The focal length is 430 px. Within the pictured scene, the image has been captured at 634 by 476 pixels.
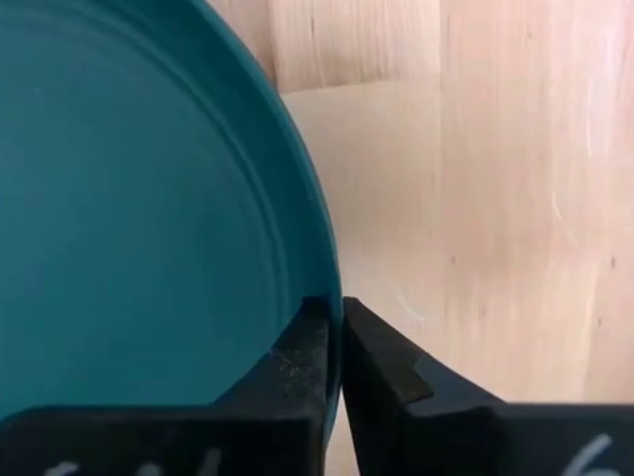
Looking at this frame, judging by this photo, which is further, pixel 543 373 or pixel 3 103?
pixel 543 373

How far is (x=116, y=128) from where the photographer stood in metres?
0.118

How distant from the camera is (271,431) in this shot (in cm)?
3.5

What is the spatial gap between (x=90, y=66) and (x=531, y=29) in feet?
0.391

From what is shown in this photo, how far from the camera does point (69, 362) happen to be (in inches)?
5.44

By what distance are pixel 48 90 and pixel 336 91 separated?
3.19 inches

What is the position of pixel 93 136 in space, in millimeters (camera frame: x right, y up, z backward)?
(-64, 29, -119)

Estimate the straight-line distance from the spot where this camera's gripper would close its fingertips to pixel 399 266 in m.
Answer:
0.037

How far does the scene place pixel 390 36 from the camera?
118 mm

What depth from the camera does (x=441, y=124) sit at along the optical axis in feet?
0.409

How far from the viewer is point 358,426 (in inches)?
3.41

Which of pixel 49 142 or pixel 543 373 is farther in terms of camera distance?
pixel 543 373

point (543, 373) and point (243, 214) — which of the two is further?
point (543, 373)

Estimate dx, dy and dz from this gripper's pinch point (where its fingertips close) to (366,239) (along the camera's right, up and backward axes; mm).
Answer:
(10, 19, -26)

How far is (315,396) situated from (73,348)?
0.111m

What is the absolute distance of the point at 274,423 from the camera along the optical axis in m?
0.035

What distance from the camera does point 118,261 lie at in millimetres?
129

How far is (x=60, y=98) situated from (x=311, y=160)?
73 millimetres

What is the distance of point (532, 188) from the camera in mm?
129

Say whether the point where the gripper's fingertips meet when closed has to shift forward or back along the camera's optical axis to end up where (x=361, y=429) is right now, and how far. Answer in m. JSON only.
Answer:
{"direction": "back", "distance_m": 0.025}

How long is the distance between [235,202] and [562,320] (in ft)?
0.361

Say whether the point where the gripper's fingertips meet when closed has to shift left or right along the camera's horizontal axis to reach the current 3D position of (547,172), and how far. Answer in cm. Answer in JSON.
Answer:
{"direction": "right", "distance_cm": 6.2}

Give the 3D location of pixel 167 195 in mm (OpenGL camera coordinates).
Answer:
(-44, 12, -123)

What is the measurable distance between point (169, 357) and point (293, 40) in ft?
0.337

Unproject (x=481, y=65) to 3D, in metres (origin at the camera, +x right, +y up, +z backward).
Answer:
(0.045, 0.047, -0.120)
